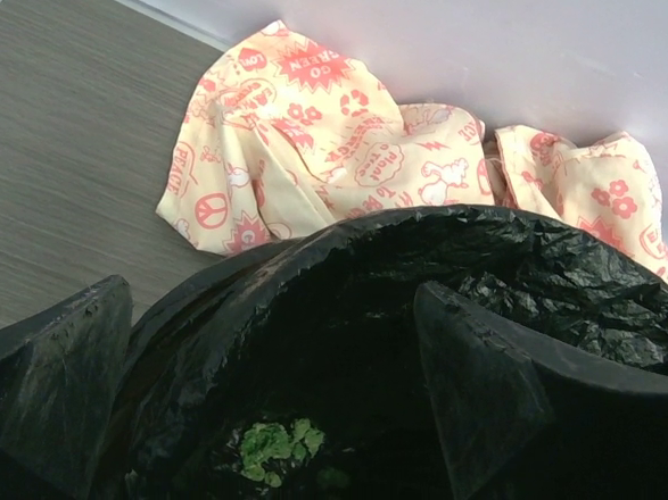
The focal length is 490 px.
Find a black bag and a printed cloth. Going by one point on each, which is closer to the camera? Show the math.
Black bag: at (324, 436), depth ≈ 32.0 cm
Printed cloth: at (305, 153), depth ≈ 41.0 cm
Depths: 32.0 < 41.0
Answer: black bag
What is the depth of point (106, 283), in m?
0.14
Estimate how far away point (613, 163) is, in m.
0.38
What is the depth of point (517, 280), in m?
0.16
